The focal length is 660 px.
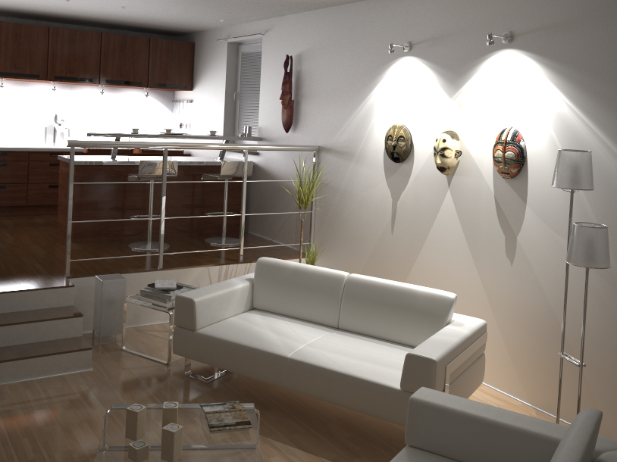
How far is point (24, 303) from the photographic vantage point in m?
4.75

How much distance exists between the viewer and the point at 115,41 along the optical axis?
7.86m

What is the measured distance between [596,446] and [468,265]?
2197 millimetres

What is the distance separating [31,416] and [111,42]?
5.23 meters

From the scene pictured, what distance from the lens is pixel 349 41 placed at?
5747 millimetres

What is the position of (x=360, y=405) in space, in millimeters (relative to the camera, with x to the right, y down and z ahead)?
(276, 924, 3745)

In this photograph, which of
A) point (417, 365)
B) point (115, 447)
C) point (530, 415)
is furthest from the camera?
point (530, 415)

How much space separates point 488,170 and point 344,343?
155 cm

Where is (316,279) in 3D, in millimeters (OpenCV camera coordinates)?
(53, 317, 4579)

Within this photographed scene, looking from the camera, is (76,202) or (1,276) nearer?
(1,276)

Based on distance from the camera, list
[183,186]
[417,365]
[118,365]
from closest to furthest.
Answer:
[417,365] → [118,365] → [183,186]

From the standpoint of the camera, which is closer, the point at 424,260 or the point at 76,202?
the point at 424,260

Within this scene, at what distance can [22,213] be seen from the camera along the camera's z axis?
7690mm

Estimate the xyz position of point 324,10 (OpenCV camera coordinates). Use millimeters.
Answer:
(157, -2069, 6032)

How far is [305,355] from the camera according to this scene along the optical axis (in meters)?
3.98

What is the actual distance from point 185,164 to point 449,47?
10.4 ft

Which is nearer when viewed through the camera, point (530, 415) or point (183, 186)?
point (530, 415)

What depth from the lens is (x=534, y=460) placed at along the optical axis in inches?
108

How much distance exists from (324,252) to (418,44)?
2.17m

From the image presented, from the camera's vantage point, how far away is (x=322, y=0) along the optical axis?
18.5 ft

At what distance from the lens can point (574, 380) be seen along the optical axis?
4.18m

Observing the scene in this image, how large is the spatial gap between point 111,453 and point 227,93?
5.42 m

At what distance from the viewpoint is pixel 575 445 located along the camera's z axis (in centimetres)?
231
